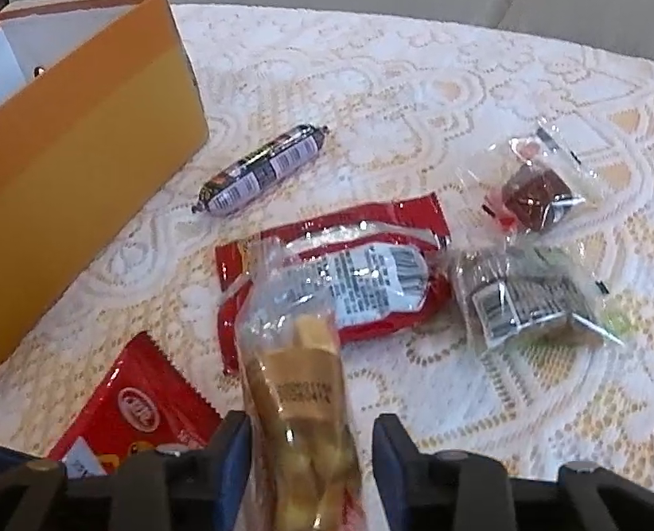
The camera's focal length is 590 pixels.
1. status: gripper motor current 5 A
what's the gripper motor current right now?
the gripper motor current is 5 A.
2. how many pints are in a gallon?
8 pints
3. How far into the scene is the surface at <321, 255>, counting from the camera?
26.9 centimeters
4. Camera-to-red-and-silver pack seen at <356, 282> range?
25.6 centimeters
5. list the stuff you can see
wrapped snacks, a box, a lace tablecloth, gripper jaws
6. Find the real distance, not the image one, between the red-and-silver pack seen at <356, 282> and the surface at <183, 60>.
20.8 centimeters
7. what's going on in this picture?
a gripper is reaching over a lacy tablecloth with several wrapped snacks on it and an orange box off to the side.
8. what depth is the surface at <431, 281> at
26.4 centimeters
